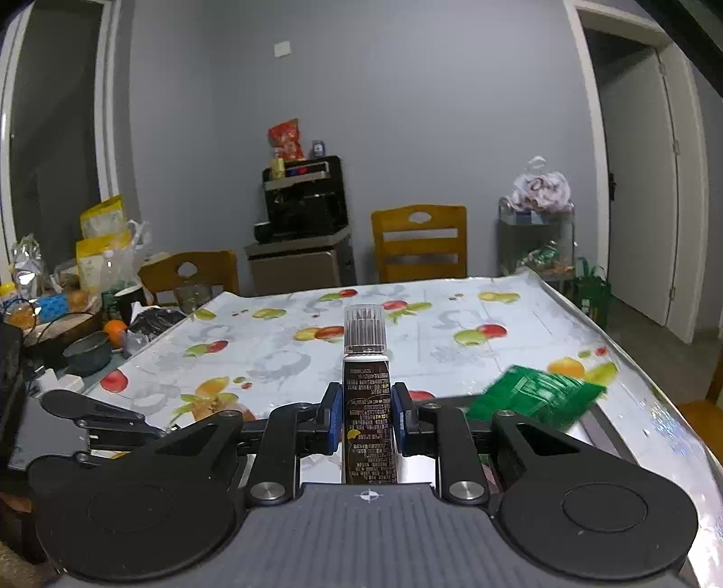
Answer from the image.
[INFO] straight-line distance pixel (284,309) to pixel (363,399) (meters): 0.678
[INFO] pixel (272,35) distance from pixel (307,189) (meters): 0.984
[INFO] pixel (435,89) observed depth (meters): 1.342
[INFO] range pixel (106,209) to pixel (435,89) (meters): 1.527
[INFO] depth margin pixel (272,35) over pixel (284,309) (meters): 0.559
[INFO] measured depth of pixel (241,334) (meters): 0.660
